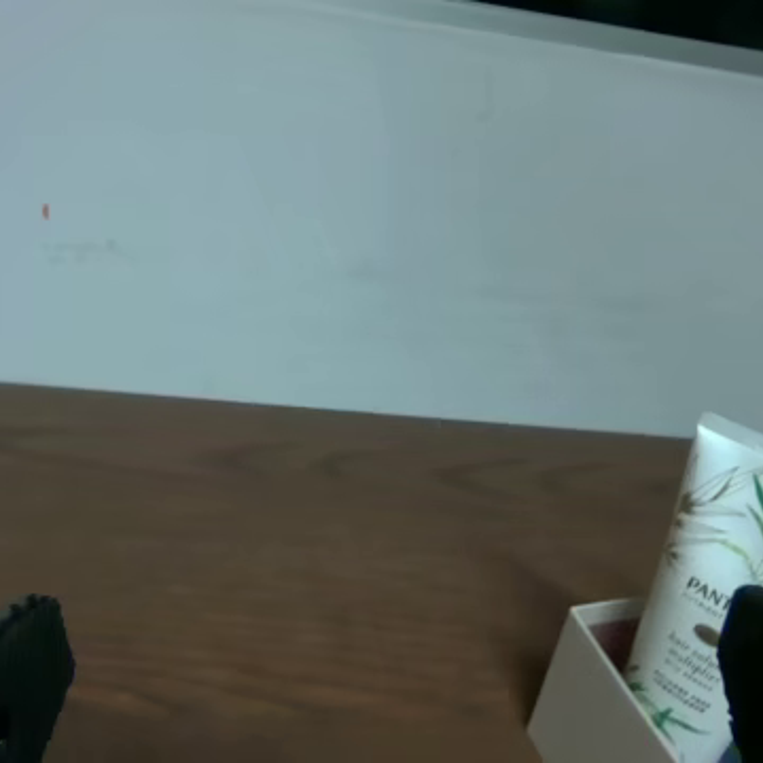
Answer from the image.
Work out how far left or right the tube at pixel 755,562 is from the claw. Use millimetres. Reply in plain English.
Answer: 154 millimeters right to line up with the tube at pixel 755,562.
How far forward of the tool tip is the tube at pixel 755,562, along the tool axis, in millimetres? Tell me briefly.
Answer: 147 millimeters in the pointing direction.
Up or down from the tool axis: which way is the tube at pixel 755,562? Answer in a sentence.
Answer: For pointing at the tube at pixel 755,562, the required vertical shift in the end effector's frame is down.
